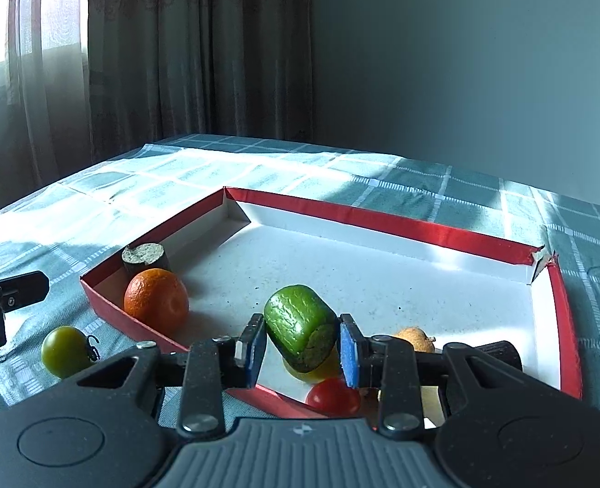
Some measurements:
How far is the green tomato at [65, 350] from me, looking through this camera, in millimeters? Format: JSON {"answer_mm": 164}
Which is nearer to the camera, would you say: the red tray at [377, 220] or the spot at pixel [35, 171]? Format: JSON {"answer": "red tray at [377, 220]"}
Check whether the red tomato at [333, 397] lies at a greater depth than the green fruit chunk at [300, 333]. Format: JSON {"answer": true}
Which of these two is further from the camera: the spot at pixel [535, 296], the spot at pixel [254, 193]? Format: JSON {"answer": "spot at pixel [254, 193]"}
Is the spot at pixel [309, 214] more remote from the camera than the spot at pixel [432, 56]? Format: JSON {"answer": false}
